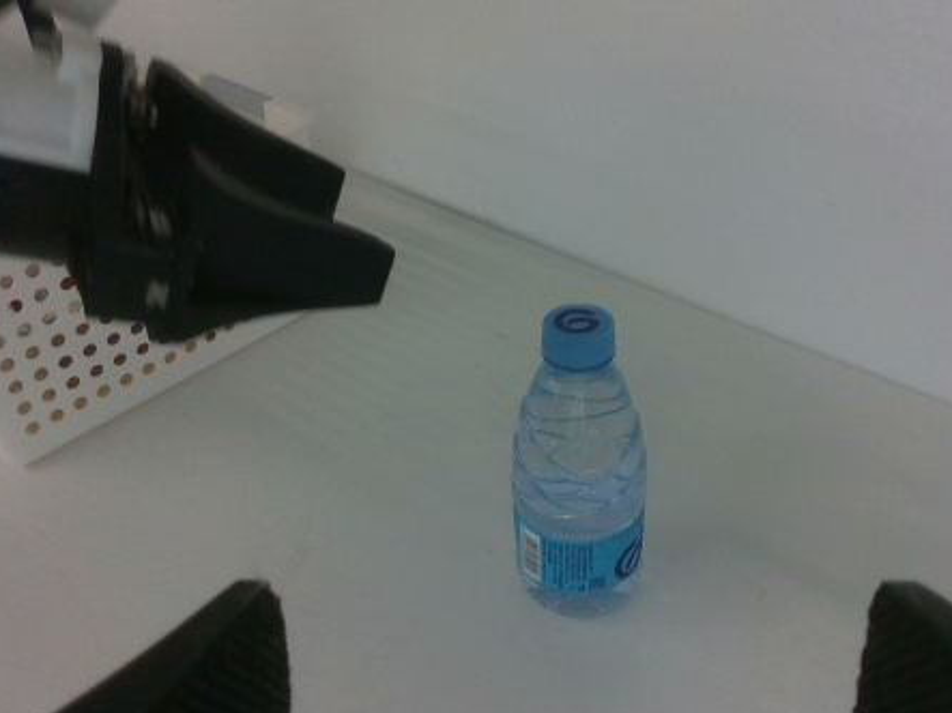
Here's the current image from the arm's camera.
Tell me which of the dustbin at (54, 355) and the bottle at (583, 462) is more distant from the lens. The dustbin is further away.
Set the gripper width for the bottle at (583, 462): how wide is it? Roughly is fine. Looks like 62 millimetres.
